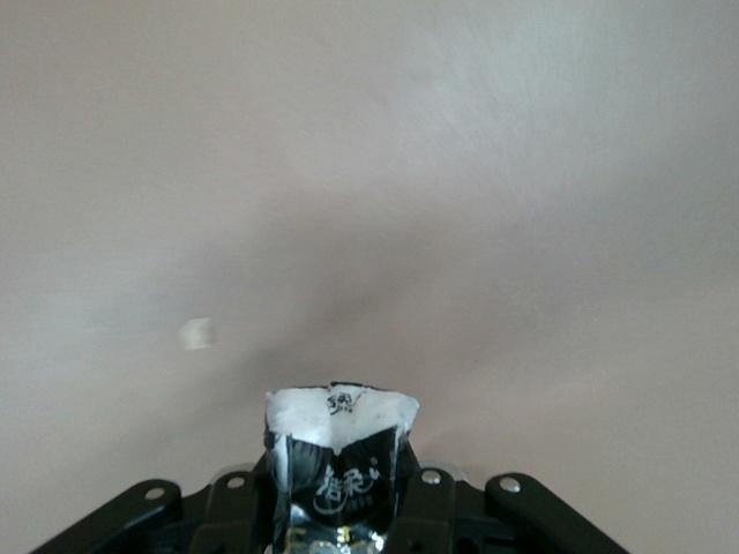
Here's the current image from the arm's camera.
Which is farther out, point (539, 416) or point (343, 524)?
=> Point (539, 416)
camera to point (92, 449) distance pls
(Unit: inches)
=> 11 inches
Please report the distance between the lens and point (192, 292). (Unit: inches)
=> 10 inches
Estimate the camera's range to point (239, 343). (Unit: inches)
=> 10 inches
